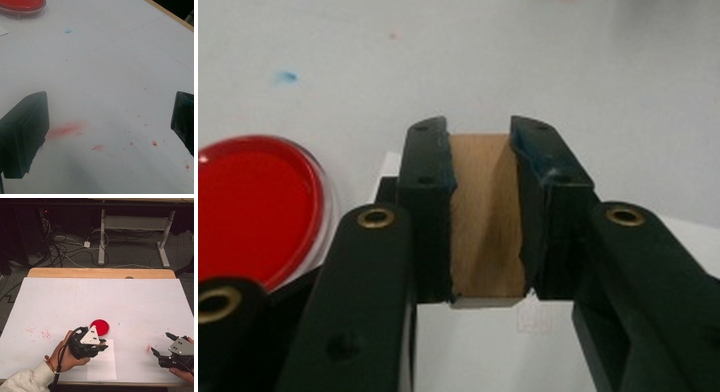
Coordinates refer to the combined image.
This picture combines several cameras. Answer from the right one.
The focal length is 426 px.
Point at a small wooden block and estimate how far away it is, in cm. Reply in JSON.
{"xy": [486, 216], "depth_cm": 9.7}
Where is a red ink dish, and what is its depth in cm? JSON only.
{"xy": [232, 214], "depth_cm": 17.3}
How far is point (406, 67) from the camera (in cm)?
22.0
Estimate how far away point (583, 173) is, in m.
0.09
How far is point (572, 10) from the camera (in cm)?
23.0
